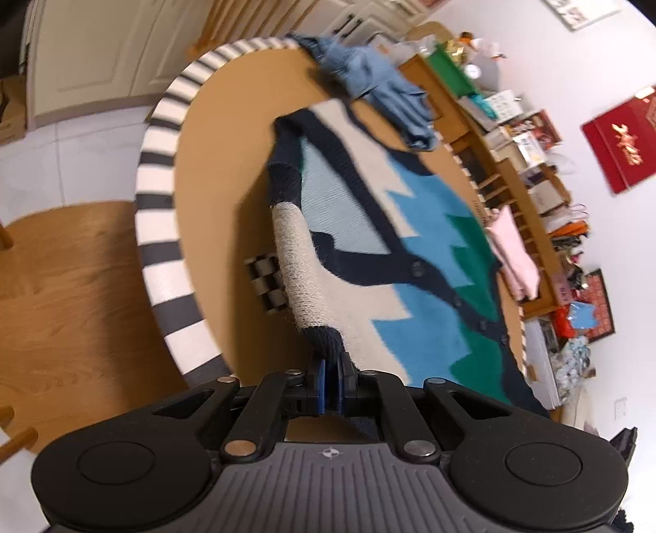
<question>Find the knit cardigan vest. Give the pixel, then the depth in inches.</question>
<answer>x=414, y=263, 15.5 inches</answer>
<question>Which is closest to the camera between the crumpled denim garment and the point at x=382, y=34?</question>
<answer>the crumpled denim garment</answer>
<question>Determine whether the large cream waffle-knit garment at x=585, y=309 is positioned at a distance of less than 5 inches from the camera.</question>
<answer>no large cream waffle-knit garment in view</answer>
